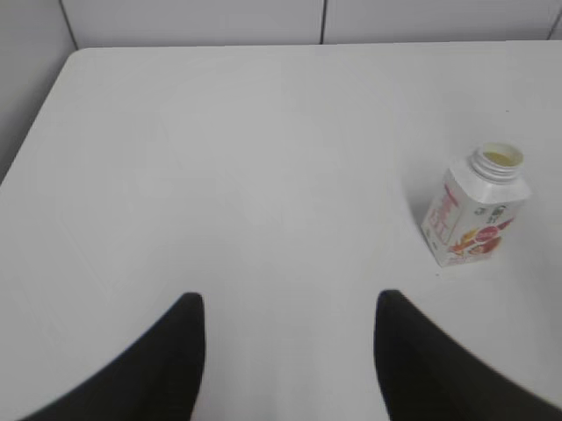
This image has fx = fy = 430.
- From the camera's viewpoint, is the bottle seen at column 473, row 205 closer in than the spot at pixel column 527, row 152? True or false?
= true
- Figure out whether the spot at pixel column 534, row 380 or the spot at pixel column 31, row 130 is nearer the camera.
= spot at pixel column 534, row 380
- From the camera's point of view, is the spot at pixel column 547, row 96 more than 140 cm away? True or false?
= false
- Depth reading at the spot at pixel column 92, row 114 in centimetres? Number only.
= 56
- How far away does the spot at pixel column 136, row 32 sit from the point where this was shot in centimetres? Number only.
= 68
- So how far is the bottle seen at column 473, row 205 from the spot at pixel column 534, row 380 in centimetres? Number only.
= 14
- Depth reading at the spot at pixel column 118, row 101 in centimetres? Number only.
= 58
